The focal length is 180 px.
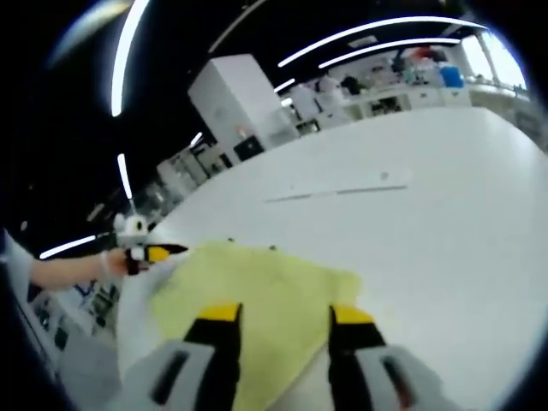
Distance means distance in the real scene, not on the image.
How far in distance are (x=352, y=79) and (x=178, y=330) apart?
6.71m

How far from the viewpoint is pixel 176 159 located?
5420 mm

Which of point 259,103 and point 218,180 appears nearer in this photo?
point 218,180

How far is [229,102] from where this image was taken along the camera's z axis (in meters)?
2.33

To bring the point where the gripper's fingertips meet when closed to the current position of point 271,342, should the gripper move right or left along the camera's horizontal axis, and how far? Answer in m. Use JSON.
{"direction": "left", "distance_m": 0.021}

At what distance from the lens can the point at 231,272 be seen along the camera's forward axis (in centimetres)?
25.0

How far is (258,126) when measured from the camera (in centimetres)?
254.0

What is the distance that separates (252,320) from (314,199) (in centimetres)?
22.2

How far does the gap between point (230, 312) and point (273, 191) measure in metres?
0.38

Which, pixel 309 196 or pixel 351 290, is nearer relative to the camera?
pixel 351 290

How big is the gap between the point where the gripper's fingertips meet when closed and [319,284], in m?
0.04

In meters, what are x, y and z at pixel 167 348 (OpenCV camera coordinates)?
(-0.050, 0.056, 0.051)

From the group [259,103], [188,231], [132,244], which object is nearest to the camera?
[132,244]

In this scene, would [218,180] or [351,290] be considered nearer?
[351,290]

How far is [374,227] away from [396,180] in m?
0.10

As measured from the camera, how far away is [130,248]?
0.30 metres

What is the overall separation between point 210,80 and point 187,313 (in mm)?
3329

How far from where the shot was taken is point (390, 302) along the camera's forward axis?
0.12 meters

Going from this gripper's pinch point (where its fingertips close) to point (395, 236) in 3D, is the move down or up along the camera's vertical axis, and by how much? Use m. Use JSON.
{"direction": "up", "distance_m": 0.039}

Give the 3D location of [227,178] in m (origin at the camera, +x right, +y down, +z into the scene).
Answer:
(-0.339, -0.262, 1.051)

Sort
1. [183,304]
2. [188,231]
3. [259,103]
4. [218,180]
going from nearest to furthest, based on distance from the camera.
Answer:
[183,304] → [188,231] → [218,180] → [259,103]

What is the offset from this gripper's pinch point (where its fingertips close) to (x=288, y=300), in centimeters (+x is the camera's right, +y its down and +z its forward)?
(-0.5, 2.3, 3.6)

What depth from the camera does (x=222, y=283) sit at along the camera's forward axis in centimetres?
23.8

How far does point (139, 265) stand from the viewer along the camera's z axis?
12.57 inches

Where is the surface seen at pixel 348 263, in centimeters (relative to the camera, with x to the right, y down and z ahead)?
(6.8, 4.3, 17.2)

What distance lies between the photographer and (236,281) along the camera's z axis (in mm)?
227

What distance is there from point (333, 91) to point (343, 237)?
2266 millimetres
